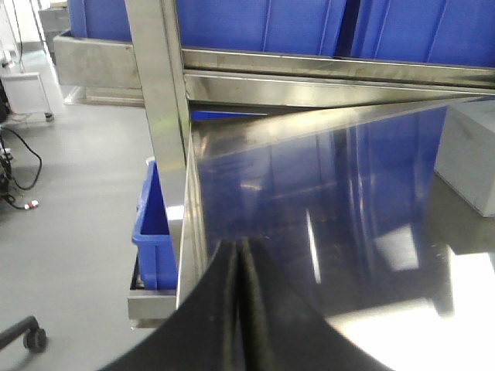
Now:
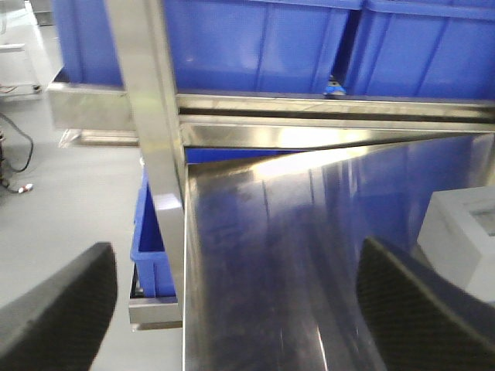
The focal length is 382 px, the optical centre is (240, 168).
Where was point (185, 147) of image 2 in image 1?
[189, 102]
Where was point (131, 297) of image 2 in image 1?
[132, 288]
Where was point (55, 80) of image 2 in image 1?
[62, 35]
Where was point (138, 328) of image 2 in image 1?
[138, 326]
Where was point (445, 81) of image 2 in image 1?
[453, 47]
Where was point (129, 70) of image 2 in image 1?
[135, 15]
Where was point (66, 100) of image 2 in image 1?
[71, 51]
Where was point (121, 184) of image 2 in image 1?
[127, 201]
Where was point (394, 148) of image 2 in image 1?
[403, 107]
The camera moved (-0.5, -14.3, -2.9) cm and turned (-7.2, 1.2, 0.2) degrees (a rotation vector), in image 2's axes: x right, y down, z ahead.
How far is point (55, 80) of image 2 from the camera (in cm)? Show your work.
Same point in image 1: (62, 35)
Lens distortion: small
With the camera's turn undone = (62, 35) rotated by (7.2, -1.2, -0.2) degrees = (42, -23)
Disparity in y = -23 - 80 = -103 px
Pixels from centre = -23 - 168 = -191 px
Depth = (focal length · move down - pixels from centre · move ahead) / disparity = (382 · (-14.3) - (-191) · (-2.9)) / (-103) = (-5462.6 - 553.9) / (-103) = -6016.5 / (-103) = 58.4 cm
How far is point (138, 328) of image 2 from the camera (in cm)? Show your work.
Same point in image 1: (138, 326)
Lens distortion: small
With the camera's turn undone = (138, 326) rotated by (7.2, -1.2, -0.2) degrees = (134, 273)
Disparity in y = 273 - 328 = -55 px
Pixels from centre = 273 - 168 = 105 px
Depth = (focal length · move down - pixels from centre · move ahead) / disparity = (382 · (-14.3) - 105 · (-2.9)) / (-55) = (-5462.6 - (-304.5)) / (-55) = -5158.1 / (-55) = 93.8 cm
